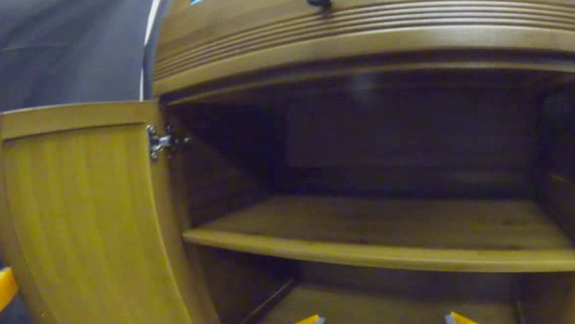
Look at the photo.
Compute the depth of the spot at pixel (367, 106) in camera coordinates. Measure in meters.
Estimated at 0.582 meters.

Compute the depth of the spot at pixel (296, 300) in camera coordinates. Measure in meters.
Estimated at 0.676 meters.

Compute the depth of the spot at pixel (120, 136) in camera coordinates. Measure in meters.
Estimated at 0.375 meters.

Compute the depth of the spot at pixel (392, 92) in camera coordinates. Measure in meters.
Estimated at 0.553 meters.

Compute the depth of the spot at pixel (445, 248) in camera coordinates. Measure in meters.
Estimated at 0.293 meters.

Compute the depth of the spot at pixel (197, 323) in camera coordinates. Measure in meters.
Estimated at 0.469 meters.

